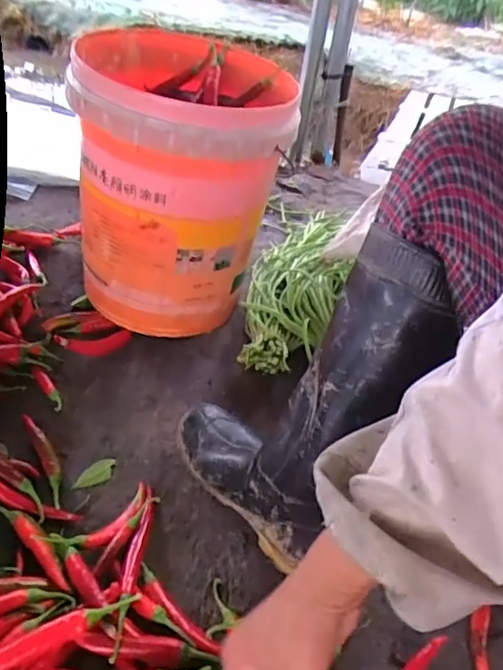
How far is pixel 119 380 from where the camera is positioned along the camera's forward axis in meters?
0.80

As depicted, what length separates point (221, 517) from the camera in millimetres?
637

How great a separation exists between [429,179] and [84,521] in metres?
0.52

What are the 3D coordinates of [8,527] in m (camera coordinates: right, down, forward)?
(-0.272, 0.216, 0.598)

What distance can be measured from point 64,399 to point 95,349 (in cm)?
9.8

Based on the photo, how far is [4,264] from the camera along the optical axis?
0.87 m

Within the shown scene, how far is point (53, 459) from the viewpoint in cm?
65.1

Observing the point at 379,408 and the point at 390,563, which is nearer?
the point at 390,563

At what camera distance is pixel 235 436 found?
65.9cm

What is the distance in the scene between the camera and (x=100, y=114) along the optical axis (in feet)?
2.04

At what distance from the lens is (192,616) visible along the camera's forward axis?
0.55 meters

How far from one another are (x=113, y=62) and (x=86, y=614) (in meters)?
0.70

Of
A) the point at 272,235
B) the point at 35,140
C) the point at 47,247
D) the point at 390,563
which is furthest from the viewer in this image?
the point at 35,140

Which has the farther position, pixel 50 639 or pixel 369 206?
pixel 369 206

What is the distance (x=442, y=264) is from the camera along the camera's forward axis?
442 mm

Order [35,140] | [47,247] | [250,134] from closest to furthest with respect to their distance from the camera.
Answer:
[250,134] < [47,247] < [35,140]

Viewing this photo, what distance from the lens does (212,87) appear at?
0.79m

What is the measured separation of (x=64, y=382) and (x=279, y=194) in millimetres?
788

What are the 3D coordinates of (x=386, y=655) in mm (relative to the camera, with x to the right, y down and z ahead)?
(138, 328, 546)

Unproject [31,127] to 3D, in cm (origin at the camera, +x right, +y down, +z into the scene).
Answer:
(-67.1, -63.3, 163.1)

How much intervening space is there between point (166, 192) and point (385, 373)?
380mm

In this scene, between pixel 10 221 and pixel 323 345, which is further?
pixel 10 221

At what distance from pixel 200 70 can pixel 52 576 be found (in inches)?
28.91
